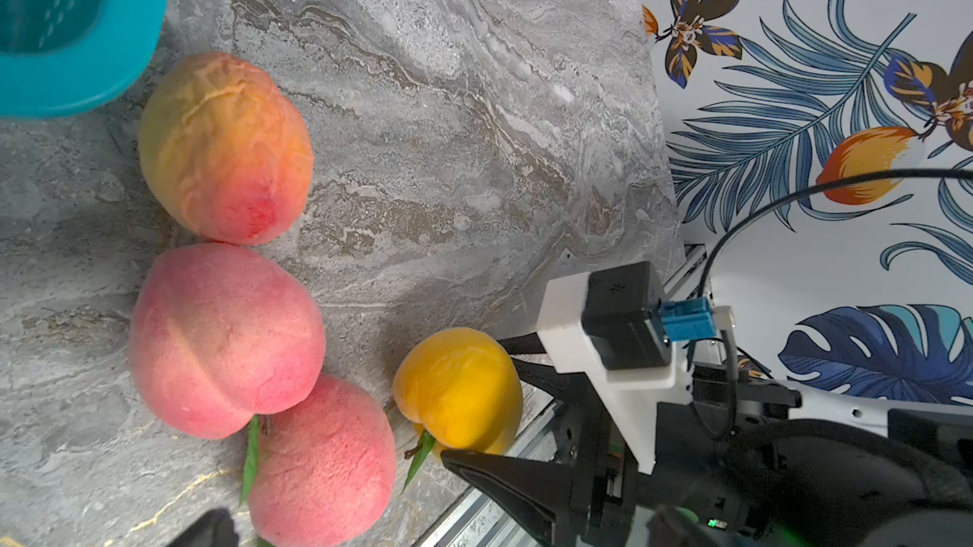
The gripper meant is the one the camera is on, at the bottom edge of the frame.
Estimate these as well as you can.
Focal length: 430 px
**How far away is the orange-red peach at 223,147 from the hand's fingertips? Reply in plain English.**
The distance separating the orange-red peach at 223,147 from the fingertips is 14.6 cm.

**Distance and direction, both horizontal and vertical, from the gripper's aim to the teal basket at 5,58? Reply in plain English.**
The in-plane displacement between the gripper axis and the teal basket at 5,58 amounts to 10.1 cm left and 8.8 cm up.

**How far should I advance the hand so its fingertips are level with the yellow peach at 459,390? Reply in plain English.**
The forward distance from the fingertips along the tool axis to the yellow peach at 459,390 is 13.3 cm.

**How far must the end effector move forward until its tips are level with the teal basket at 5,58? Reply in plain English.**
Looking down the gripper's axis, the fingertips are behind the teal basket at 5,58 by 4.8 cm.

**In the left-right direction, how far is the yellow peach at 459,390 from the fingers? Reply in plain English.**
Compared with the fingertips, the yellow peach at 459,390 sits off to the side by 0.8 cm right.

